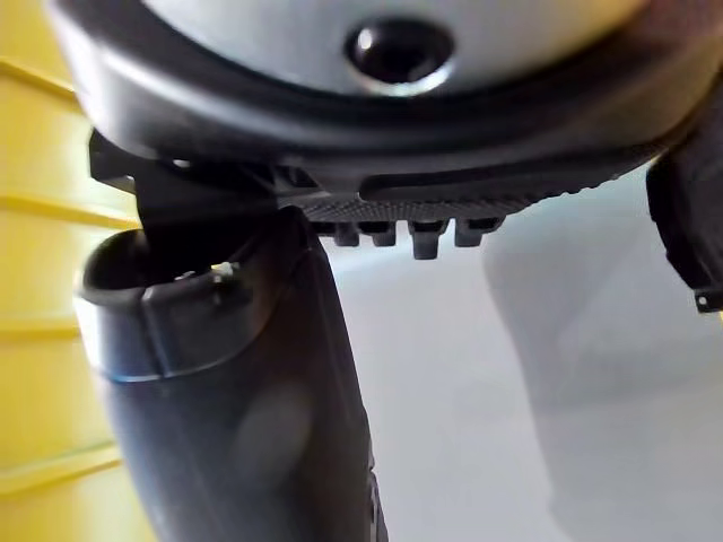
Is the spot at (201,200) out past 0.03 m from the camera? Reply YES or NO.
YES.
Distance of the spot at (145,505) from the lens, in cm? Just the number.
6.9
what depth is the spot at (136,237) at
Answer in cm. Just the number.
6.5
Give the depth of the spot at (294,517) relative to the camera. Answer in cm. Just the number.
7.5
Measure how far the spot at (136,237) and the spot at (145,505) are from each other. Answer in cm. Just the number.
5.3
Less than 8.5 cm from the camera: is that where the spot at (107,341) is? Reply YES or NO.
YES.
